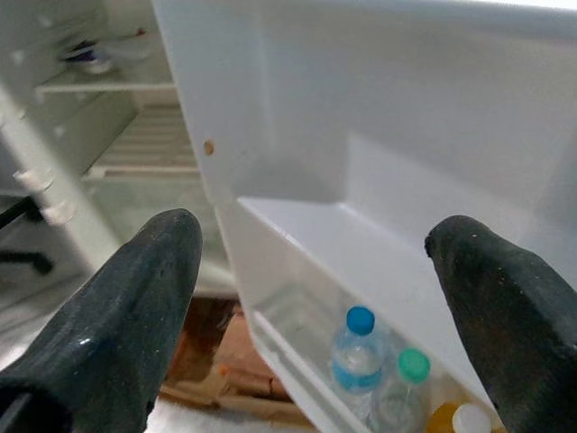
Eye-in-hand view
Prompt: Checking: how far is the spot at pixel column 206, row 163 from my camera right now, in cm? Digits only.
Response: 37.5

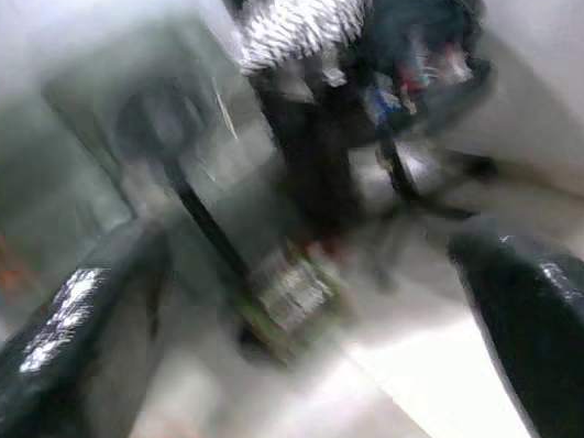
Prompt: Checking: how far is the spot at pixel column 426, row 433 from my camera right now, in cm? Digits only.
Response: 90.5

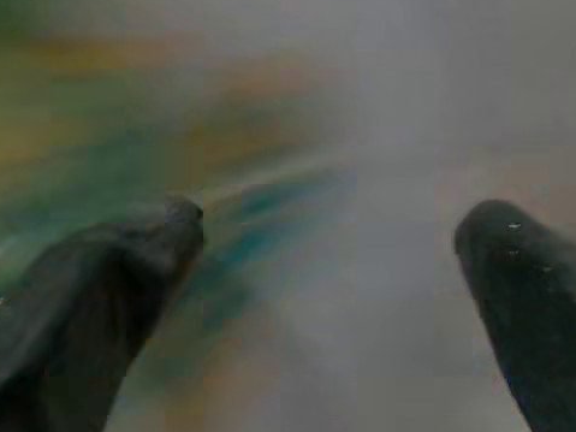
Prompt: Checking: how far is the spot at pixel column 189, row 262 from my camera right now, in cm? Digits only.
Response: 8.8

